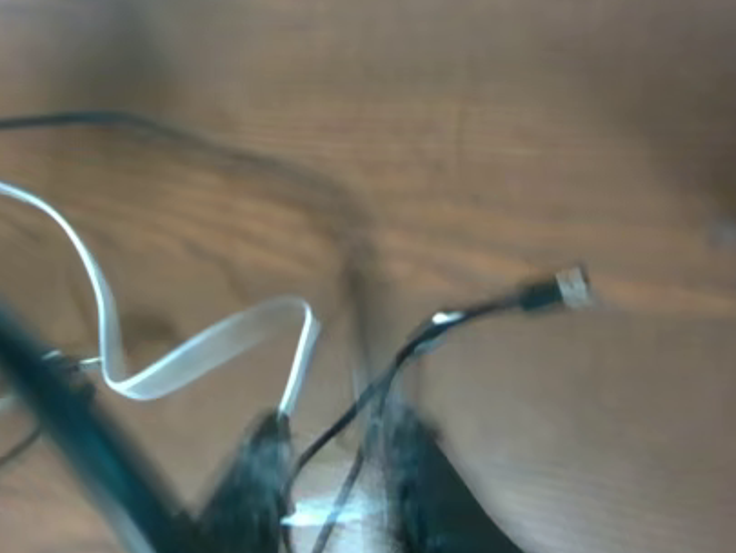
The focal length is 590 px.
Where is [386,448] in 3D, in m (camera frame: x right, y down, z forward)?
(0.009, 0.094, 0.328)

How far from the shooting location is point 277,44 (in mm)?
410

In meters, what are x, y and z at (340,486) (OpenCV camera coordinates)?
(-0.016, 0.117, 0.331)

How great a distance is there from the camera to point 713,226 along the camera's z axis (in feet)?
0.973

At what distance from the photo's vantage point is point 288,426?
0.348 m

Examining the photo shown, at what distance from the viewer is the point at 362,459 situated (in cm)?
33.1

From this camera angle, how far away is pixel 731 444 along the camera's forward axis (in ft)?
0.908

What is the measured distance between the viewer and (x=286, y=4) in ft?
1.362

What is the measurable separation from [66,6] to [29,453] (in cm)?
38.3

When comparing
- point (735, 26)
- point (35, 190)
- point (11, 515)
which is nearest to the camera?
point (735, 26)

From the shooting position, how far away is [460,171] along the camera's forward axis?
1.133ft

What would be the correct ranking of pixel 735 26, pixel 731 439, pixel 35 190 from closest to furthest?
pixel 731 439, pixel 735 26, pixel 35 190

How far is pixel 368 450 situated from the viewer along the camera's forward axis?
0.330 metres

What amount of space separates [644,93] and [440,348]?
6.83 inches

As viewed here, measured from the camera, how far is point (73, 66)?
481 millimetres

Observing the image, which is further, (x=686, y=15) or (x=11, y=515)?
(x=11, y=515)

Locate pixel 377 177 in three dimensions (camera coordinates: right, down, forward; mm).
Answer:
(5, -61, 363)

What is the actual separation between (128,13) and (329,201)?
26.6 cm

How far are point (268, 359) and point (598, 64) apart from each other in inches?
10.03

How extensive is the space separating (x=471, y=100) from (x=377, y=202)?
0.082m

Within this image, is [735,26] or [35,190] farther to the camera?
[35,190]

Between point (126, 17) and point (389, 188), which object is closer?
point (389, 188)

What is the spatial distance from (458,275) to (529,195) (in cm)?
5.8
